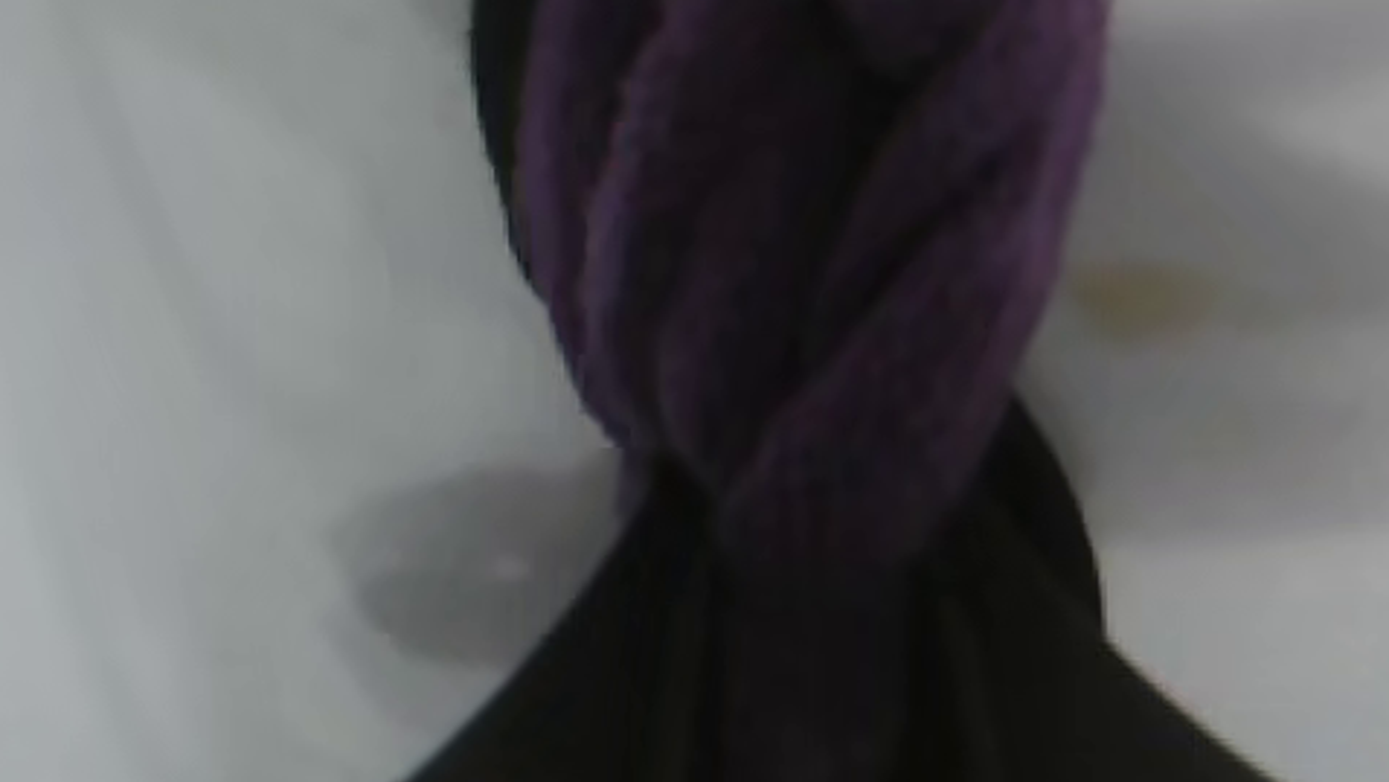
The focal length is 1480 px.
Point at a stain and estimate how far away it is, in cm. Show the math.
Location: (1140, 300)
Edges: (1079, 303), (1224, 303)
Span in pixels = 1224 - 1079 = 145 px
Real span: about 1.2 cm
Depth = focal length * real span / span in pixels = 1480 * 1.2 / 145 = 12.2 cm
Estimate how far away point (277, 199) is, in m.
0.15
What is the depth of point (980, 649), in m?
0.09
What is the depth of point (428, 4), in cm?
14.3
